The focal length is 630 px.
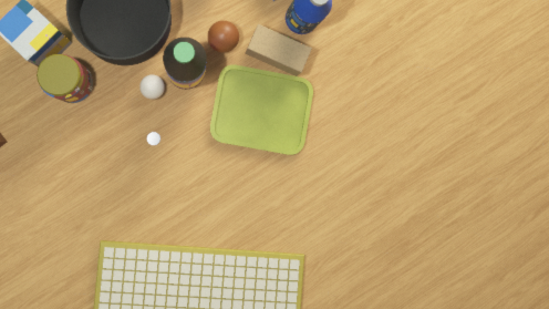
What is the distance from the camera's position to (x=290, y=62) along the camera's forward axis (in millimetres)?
1087

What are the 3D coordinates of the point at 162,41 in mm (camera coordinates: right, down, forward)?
(-192, -192, 1062)

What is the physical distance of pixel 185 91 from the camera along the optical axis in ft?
3.688

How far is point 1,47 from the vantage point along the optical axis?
1.084 metres

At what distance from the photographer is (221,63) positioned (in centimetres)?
113.2

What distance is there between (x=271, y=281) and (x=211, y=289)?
0.345 feet

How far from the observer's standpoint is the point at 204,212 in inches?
44.47

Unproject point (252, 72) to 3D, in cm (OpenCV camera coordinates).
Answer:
(-3.9, -14.7, 112.9)

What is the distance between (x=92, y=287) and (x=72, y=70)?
0.383 meters

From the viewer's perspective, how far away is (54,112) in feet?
3.595

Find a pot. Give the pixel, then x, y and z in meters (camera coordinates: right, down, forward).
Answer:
(105,4), at (-0.301, -0.265, 1.102)

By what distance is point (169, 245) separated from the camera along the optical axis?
3.658ft

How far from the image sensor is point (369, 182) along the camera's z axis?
1.167 m

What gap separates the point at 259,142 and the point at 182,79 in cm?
22.2

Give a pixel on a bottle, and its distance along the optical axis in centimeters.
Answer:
(308, 9), 100.9 centimeters
